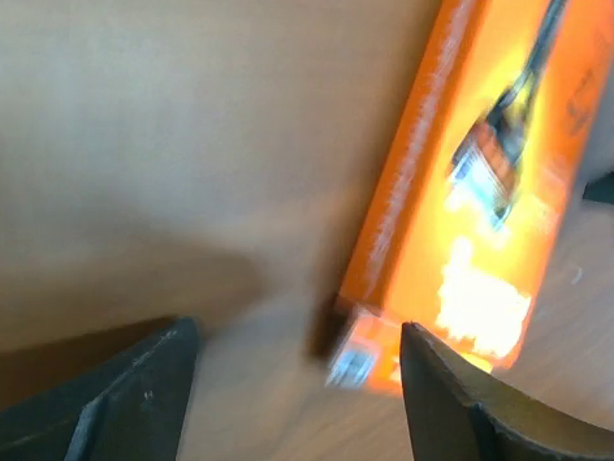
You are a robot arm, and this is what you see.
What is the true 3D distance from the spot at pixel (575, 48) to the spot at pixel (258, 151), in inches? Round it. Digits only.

6

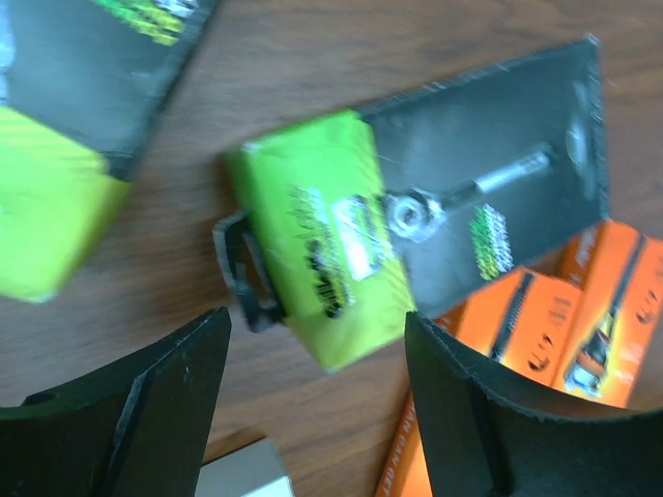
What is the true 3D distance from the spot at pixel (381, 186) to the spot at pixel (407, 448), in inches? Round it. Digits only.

7

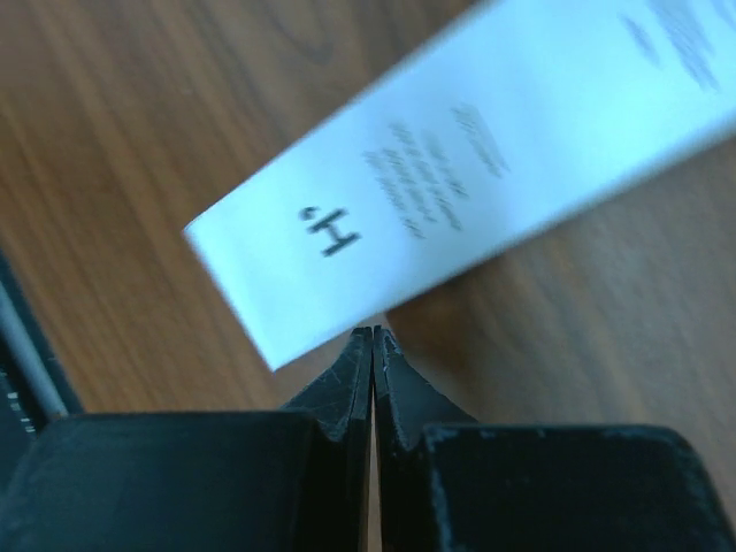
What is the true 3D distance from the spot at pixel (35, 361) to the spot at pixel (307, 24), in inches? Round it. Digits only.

8

